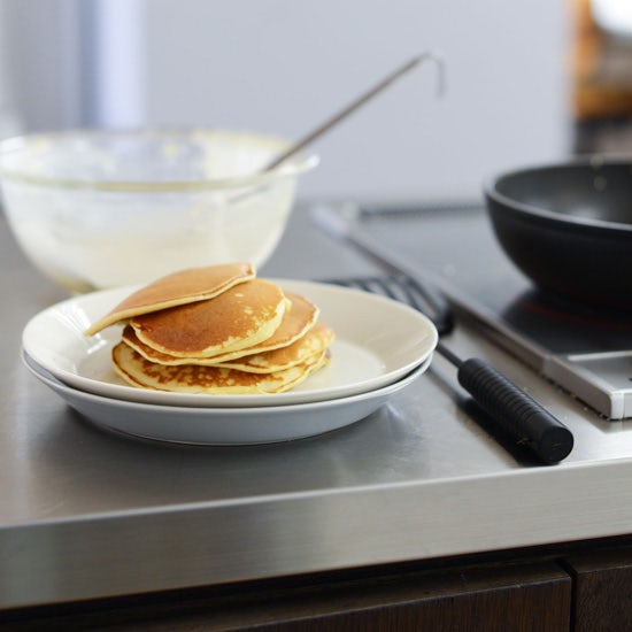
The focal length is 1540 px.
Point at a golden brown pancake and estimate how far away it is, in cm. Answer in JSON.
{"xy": [208, 375], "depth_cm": 76.3}
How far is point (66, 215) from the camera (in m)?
0.993
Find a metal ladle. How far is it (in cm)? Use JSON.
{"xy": [357, 105], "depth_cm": 103.3}
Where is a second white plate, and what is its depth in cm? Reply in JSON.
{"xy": [349, 367], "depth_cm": 83.6}
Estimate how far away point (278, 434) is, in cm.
74.7
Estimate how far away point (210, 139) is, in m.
1.192
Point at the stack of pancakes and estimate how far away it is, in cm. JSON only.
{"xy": [217, 334], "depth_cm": 76.2}
